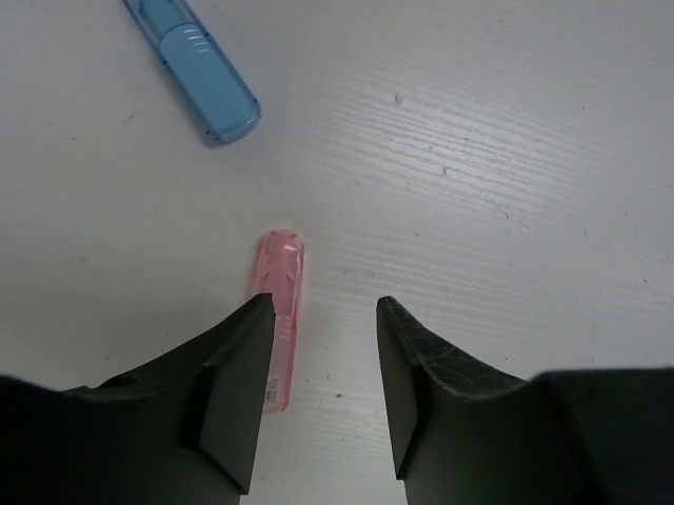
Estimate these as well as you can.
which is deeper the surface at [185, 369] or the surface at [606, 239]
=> the surface at [606, 239]
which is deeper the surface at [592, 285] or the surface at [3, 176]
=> the surface at [592, 285]
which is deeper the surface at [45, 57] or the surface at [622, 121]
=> the surface at [622, 121]
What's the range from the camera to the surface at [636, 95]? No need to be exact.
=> 210 mm
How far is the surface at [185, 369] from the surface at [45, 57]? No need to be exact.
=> 177 mm
